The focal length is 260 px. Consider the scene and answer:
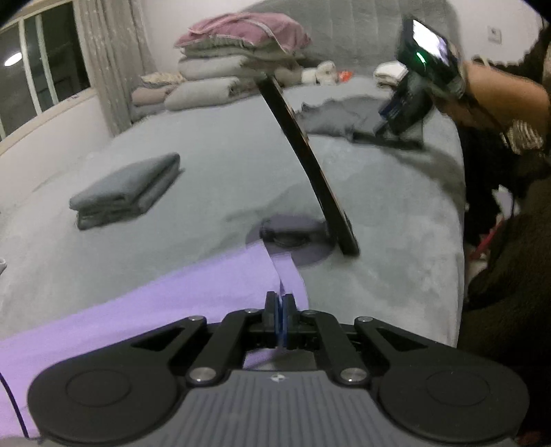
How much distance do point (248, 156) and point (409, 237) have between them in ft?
1.040

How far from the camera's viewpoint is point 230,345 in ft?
0.235

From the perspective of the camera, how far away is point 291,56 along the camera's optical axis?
1.070m

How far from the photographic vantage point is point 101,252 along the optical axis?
0.965ft

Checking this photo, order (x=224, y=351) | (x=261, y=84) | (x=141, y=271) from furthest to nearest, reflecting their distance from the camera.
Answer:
1. (x=141, y=271)
2. (x=261, y=84)
3. (x=224, y=351)

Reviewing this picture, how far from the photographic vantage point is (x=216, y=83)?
105.8 centimetres

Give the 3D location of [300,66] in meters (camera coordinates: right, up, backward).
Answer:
(0.126, 0.932, -1.163)

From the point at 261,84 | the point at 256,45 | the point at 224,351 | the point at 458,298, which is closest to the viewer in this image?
the point at 224,351

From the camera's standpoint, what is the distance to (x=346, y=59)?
3.876 feet

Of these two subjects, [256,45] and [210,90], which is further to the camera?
[210,90]

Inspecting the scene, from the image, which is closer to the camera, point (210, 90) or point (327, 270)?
point (327, 270)

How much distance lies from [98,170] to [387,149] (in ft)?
2.723

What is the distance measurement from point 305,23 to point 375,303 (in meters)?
1.723

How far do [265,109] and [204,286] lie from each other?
72.2 cm

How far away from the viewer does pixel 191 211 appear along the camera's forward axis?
0.327 metres

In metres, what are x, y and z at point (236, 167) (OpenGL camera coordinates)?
(-0.068, 0.117, -0.411)

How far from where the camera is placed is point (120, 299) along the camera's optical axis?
8.46 inches

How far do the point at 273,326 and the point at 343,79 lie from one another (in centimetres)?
135.3

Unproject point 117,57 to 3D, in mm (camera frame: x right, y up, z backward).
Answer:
(-1619, 1835, -1721)

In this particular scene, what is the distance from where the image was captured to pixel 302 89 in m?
1.004

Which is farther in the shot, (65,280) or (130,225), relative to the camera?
(130,225)

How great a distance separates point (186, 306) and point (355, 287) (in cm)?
13.7

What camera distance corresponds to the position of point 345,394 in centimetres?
4.7
